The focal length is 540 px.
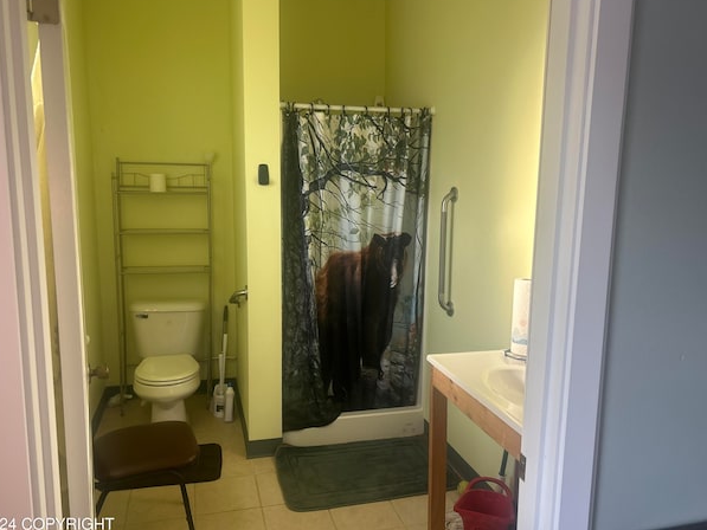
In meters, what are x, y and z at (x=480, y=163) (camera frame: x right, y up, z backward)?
(0.59, 0.47, -2.50)

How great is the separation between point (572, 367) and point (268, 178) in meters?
2.00

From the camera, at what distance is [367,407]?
10.4ft

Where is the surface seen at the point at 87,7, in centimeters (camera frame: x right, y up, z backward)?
(-166, 160, -332)

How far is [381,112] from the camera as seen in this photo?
2924 millimetres

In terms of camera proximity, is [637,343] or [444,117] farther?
[444,117]

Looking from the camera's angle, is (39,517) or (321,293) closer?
(39,517)

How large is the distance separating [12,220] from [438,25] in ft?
8.48

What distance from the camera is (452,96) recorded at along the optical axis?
108 inches

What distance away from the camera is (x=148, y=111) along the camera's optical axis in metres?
3.52

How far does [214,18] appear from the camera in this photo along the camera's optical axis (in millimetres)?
3536

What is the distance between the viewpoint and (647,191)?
1033 millimetres

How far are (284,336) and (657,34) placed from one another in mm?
2368

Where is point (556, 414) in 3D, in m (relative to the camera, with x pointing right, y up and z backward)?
(0.40, -0.30, -1.06)

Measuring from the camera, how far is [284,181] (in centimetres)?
292

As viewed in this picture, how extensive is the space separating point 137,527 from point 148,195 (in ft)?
6.84

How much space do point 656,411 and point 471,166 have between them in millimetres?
1660

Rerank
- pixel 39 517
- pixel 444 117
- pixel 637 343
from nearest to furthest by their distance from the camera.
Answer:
pixel 39 517, pixel 637 343, pixel 444 117

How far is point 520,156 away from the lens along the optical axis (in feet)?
7.18

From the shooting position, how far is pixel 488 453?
2475mm

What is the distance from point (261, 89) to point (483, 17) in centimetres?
111

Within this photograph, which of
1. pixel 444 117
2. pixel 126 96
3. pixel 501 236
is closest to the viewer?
pixel 501 236

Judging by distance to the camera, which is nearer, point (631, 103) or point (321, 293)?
point (631, 103)
